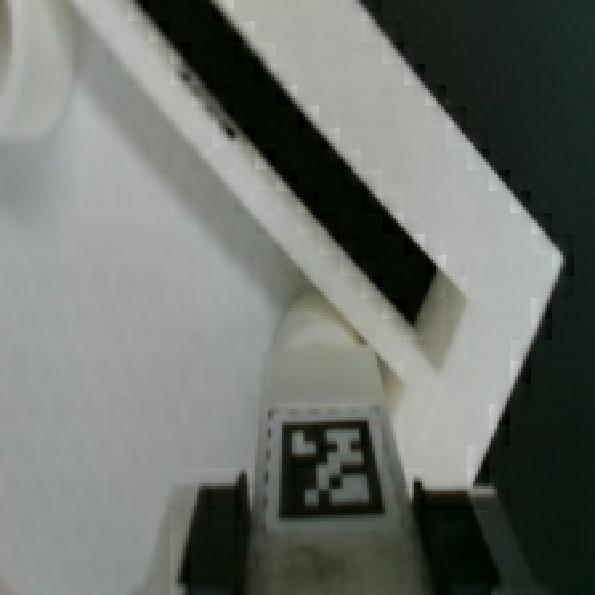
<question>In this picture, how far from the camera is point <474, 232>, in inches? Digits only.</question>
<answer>5</answer>
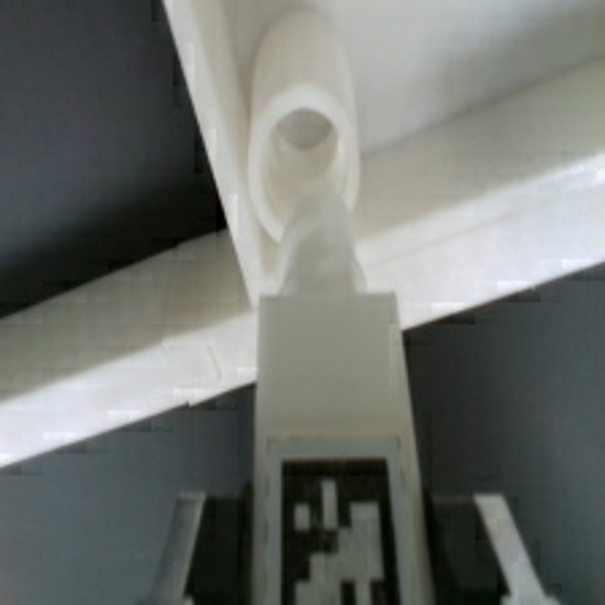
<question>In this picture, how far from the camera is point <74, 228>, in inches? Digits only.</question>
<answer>7</answer>
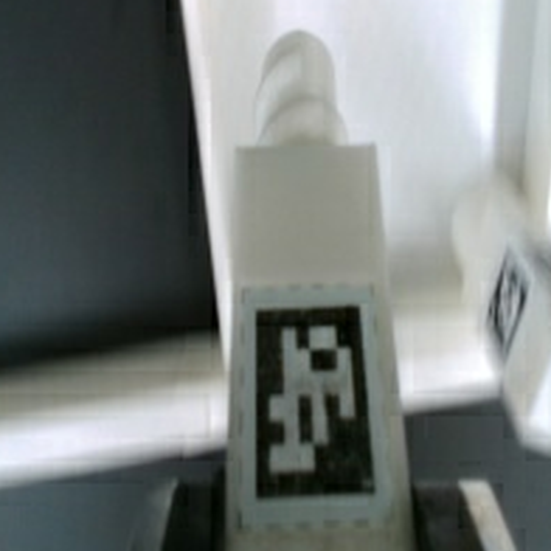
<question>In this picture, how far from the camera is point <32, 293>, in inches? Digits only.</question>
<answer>10</answer>
